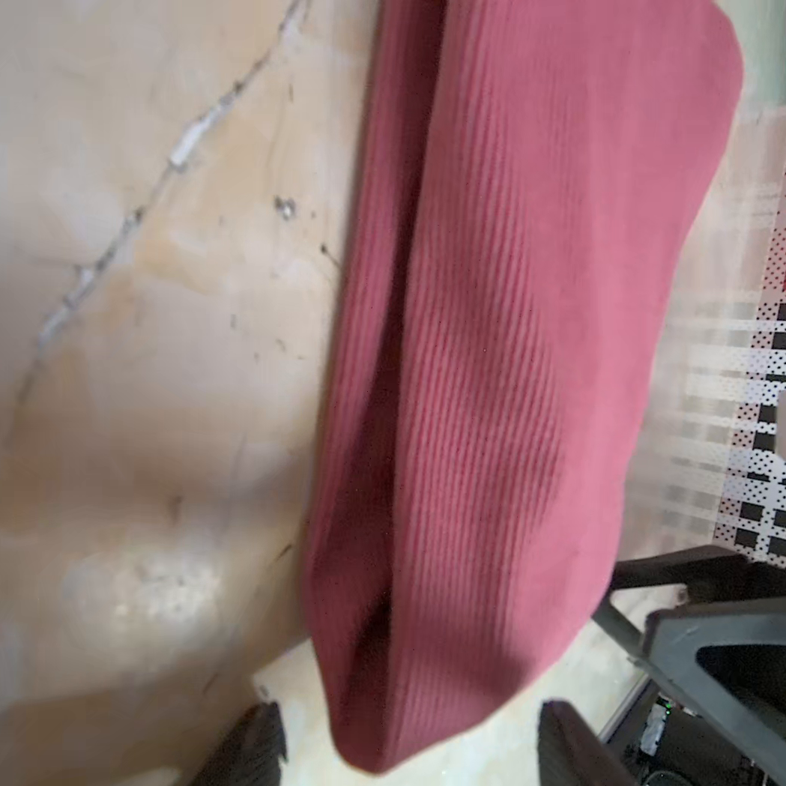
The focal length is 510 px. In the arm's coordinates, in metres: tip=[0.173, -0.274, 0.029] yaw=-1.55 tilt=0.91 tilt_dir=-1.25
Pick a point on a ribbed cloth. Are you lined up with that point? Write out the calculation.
Ribbed cloth: pixel (550, 114)
Where the gripper would land, going straight down: (402, 736)
Error right in the picture ≈ 0.032 m
Error up in the picture ≈ 0.104 m
Picture right, in the arm's axes = (cos(yaw), sin(yaw)) = (cos(-1.55), sin(-1.55)) = (0.021, -1.000)
Picture up, in the arm's axes = (-sin(yaw), cos(yaw)) = (1.000, 0.021)
Move = error right * picture right + error up * picture up = 0.032 * (0.021, -1.000) + 0.104 * (1.000, 0.021) = (0.105, -0.030) m
Goal = tip + move = (0.173, -0.274) + (0.105, -0.030) = (0.278, -0.304) m
Length of the move = sqrt(0.105^2 + (-0.030)^2) = 0.109 m
Lined up (within 0.02 m)? 0.109 >= 0.02, so no
